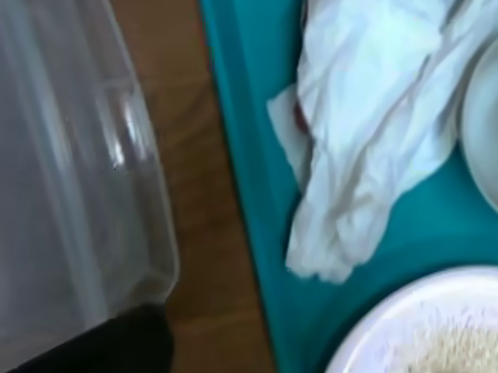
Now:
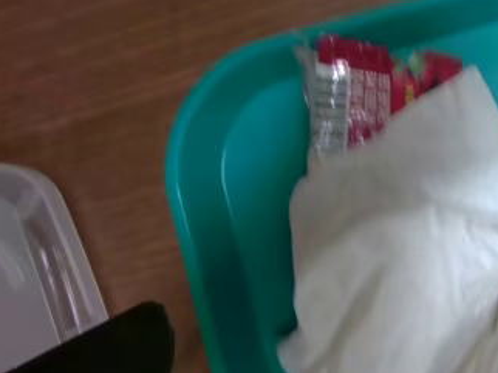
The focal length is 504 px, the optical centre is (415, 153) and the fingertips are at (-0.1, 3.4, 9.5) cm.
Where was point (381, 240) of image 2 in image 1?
[356, 14]
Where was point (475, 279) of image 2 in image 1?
[410, 49]
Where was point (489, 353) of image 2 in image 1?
[417, 90]
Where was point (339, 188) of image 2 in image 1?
out of view
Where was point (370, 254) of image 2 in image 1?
[349, 22]
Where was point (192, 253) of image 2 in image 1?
[212, 23]
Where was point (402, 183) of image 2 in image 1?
out of view
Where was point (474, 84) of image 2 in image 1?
out of view
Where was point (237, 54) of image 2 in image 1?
out of view
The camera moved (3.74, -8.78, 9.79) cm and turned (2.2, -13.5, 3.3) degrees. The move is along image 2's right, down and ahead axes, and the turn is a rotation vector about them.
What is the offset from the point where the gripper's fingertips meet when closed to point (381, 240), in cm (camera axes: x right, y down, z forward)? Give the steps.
In image 1: (356, 14)
Lens distortion: small
Without the rotation = (356, 14) rotated by (-2.2, 13.5, -3.3) degrees = (468, 35)
Disparity in y = 35 - 240 = -205 px
Pixels from centre = 35 - 153 = -118 px
Depth = (focal length * move down - pixels from centre * move ahead) / disparity = (504 * (-8.78) - (-118) * 9.79) / (-205) = (-4425.12 - (-1155.22)) / (-205) = -3269.9 / (-205) = 16.0 cm
Right of the camera = (x - centre x) * depth / focal length = (381 - 415) * 16.0 / 504 = -1.1 cm
Down from the camera = (y - centre y) * depth / focal length = (240 - 153) * 16.0 / 504 = 2.8 cm
From the fingertips = (right, down, depth) - fingertips = (-1.1, 2.8, 16.0) - (-0.1, 3.4, 9.5) = (-1.0, -0.6, 6.5) cm
Between the fingers? no
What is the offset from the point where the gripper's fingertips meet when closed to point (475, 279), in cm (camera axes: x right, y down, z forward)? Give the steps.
In image 1: (410, 49)
Lens distortion: small
Without the rotation = (410, 49) rotated by (-2.2, 13.5, -3.3) degrees = (525, 64)
Disparity in y = 64 - 279 = -215 px
Pixels from centre = 64 - 153 = -89 px
Depth = (focal length * move down - pixels from centre * move ahead) / disparity = (504 * (-8.78) - (-89) * 9.79) / (-215) = (-4425.12 - (-871.31)) / (-215) = -3553.81 / (-215) = 16.5 cm
Right of the camera = (x - centre x) * depth / focal length = (475 - 415) * 16.5 / 504 = 2.0 cm
Down from the camera = (y - centre y) * depth / focal length = (279 - 153) * 16.5 / 504 = 4.1 cm
From the fingertips = (right, down, depth) - fingertips = (2.0, 4.1, 16.5) - (-0.1, 3.4, 9.5) = (2.1, 0.7, 7.0) cm
Between the fingers? no
